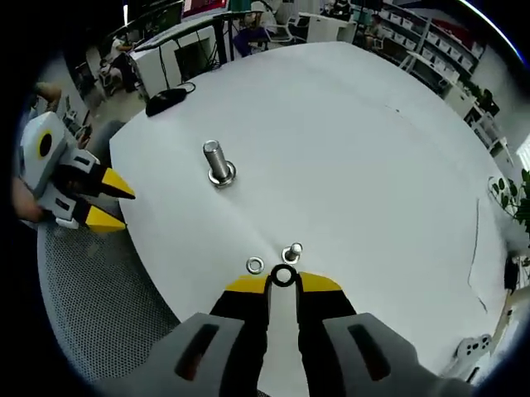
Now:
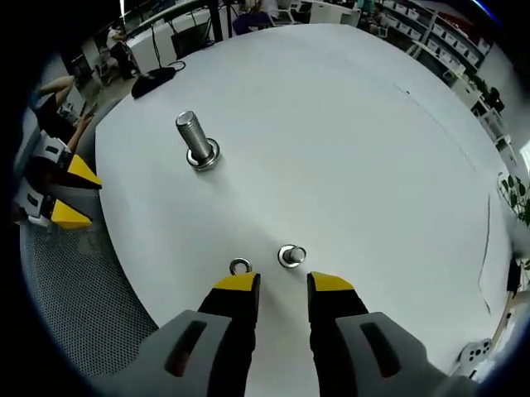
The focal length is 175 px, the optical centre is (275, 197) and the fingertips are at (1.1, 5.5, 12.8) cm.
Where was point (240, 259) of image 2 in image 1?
[253, 259]
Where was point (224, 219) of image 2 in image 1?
[240, 227]
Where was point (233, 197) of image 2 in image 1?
[247, 209]
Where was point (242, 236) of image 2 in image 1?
[254, 240]
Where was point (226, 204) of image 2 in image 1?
[241, 215]
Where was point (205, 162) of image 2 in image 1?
[224, 181]
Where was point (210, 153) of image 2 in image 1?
[228, 173]
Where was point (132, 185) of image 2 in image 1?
[154, 197]
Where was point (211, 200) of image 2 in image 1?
[228, 212]
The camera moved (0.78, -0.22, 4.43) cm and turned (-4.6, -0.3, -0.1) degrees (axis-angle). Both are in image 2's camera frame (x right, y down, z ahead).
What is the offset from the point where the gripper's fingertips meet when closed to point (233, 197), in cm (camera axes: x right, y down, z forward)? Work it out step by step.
In image 1: (247, 209)
Lens distortion: small
Corrected for the turn = (247, 209) rotated by (4.6, 0.3, 0.1) degrees = (248, 195)
Parallax in x = 248 − 233 = 15 px
Pixels from centre = 248 − 275 = -27 px
Depth = (focal length × move right − pixels from centre × move ahead) ÷ parallax = (175 × 0.78 − (-27) × 4.43) ÷ 15 = (136.5 − (-119.61)) ÷ 15 = 256.11 ÷ 15 = 17.1 cm
Right of the camera = (x − centre x) × depth ÷ focal length = (233 − 275) × 17.1 ÷ 175 = -4.1 cm
Down from the camera = (y − centre y) × depth ÷ focal length = (197 − 197) × 17.1 ÷ 175 = 0.0 cm
From the fingertips = (right, down, depth) − fingertips = (-4.1, 0.0, 17.1) − (1.1, 5.5, 12.8) = (-5.2, -5.5, 4.3) cm
Between the fingers? no
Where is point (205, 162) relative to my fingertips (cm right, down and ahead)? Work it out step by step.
In image 1: (224, 181)
Lens distortion: too large to triangulate
Estimated depth ≈ 16.3 cm
Right of the camera ≈ -7.0 cm
Down from the camera ≈ -3.5 cm
From the fingertips = (right, down, depth) − fingertips = (-7.0, -3.5, 16.3) − (1.1, 5.5, 12.8) = (-8.1, -9.0, 3.5) cm
Between the fingers? no
